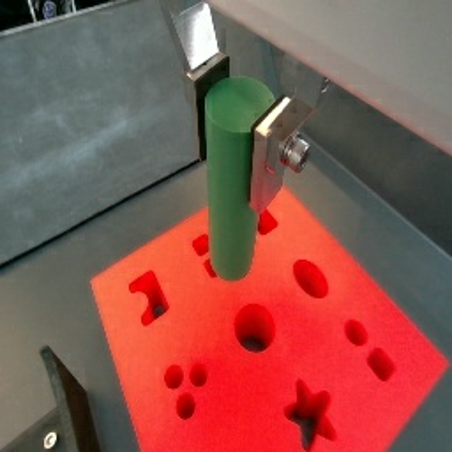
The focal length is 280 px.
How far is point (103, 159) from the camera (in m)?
0.386
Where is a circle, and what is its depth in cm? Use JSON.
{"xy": [255, 327], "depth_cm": 26.6}
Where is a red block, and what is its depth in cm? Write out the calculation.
Pixel: (304, 352)
Edge pixels: (121, 380), (390, 301)
Apparent size = sqrt((390 - 121)^2 + (380 - 301)^2) = 280 px
Real size ≈ 24.0 cm
Depth = focal length * real size / apparent size = 280 * 24.0 / 280 = 24.0 cm
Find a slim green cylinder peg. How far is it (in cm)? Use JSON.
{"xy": [233, 106], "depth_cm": 12.4}
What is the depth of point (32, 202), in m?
0.353
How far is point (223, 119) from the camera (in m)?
0.120
